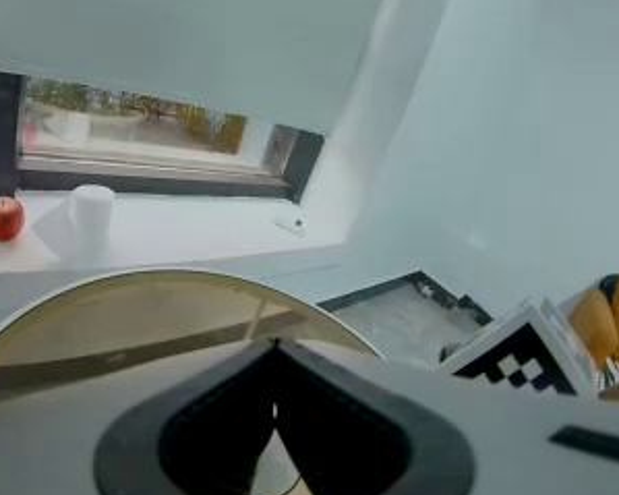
From the viewpoint of this shot, is pixel (284, 276) under 2.1 meters away? (Y/N)
Y

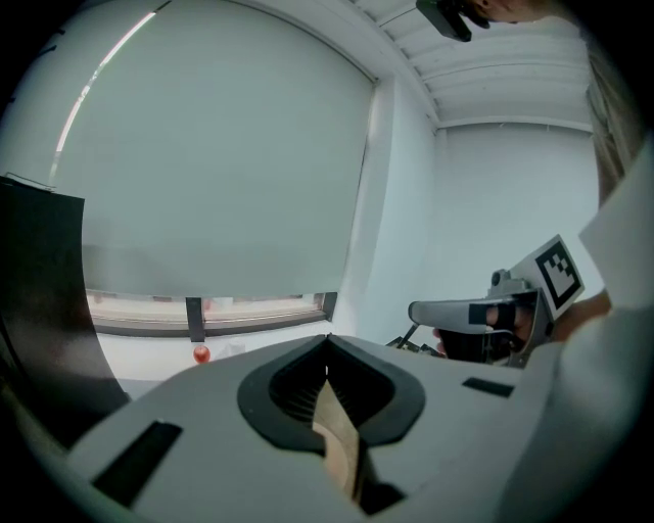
From the viewpoint of this shot, is pixel (416, 129) under 0.48 meters away? (Y/N)
N

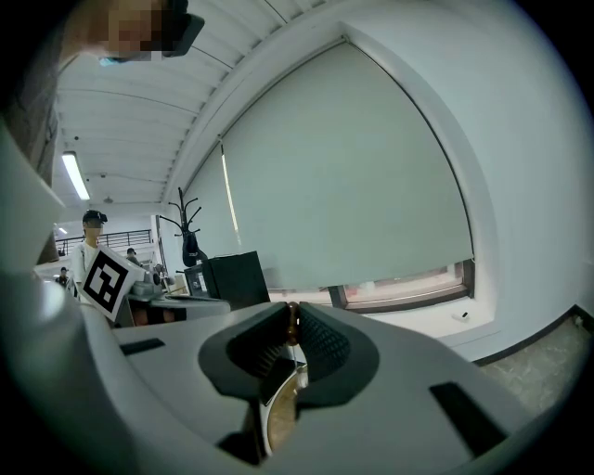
From the viewpoint of this shot, is pixel (278, 243) under 0.5 meters away? (Y/N)
N

